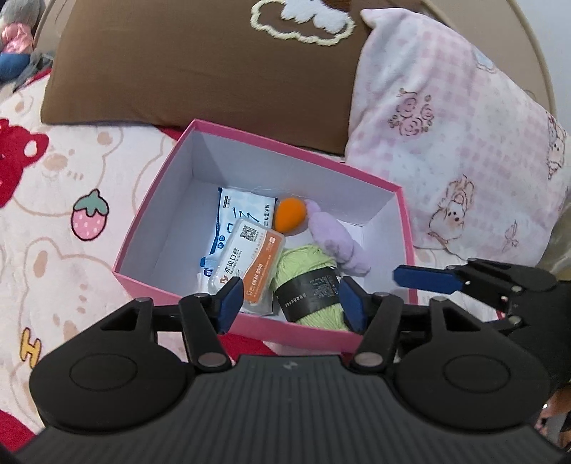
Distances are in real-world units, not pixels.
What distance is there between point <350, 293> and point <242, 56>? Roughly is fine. In the real scene, point <350, 293> and point <242, 56> are separated by 37 centimetres, point to point.
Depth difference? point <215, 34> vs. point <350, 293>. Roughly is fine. The distance from the camera to point <215, 34> exceeds that to point <350, 293> by 20 centimetres.
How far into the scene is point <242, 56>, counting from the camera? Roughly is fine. Seen from the camera, point <242, 56> lies at a depth of 34 centimetres.
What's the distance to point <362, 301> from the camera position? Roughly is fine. In camera coordinates, point <362, 301> has a depth of 10 centimetres.
